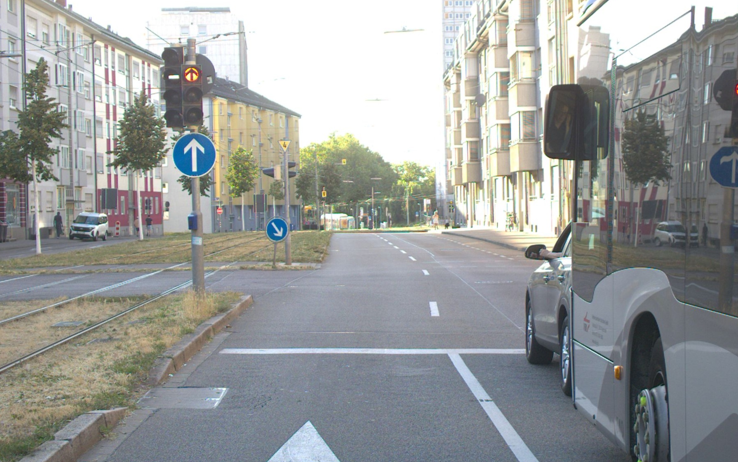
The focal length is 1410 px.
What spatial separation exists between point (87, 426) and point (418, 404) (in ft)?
10.1

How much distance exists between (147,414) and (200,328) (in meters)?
5.89

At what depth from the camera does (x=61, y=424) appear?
968cm

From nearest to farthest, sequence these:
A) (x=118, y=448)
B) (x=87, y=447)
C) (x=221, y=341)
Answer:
(x=87, y=447)
(x=118, y=448)
(x=221, y=341)

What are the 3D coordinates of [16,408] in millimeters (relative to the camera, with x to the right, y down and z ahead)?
(-2705, 1354, 10831)

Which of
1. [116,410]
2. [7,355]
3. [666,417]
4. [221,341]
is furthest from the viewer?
[221,341]

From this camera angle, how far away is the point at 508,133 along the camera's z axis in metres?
75.0

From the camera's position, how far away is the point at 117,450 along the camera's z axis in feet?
30.2

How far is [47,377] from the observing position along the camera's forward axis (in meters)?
12.7

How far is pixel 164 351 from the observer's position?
47.1 feet

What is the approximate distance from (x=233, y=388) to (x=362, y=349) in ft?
11.2

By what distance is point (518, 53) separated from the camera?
74.8 m

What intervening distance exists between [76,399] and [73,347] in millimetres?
4394

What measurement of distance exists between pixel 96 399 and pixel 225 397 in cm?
112

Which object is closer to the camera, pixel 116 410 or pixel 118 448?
pixel 118 448

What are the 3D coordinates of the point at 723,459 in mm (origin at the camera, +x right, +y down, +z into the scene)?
(1350, 862, 5377)

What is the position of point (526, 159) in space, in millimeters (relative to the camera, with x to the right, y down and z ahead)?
(7486, -3351, 67140)

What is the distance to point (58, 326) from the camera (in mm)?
18540

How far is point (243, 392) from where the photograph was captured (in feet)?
40.6

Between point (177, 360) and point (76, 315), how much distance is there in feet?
25.4

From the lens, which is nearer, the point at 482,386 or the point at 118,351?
the point at 482,386

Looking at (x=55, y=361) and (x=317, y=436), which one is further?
(x=55, y=361)

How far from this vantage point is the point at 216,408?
11582 millimetres
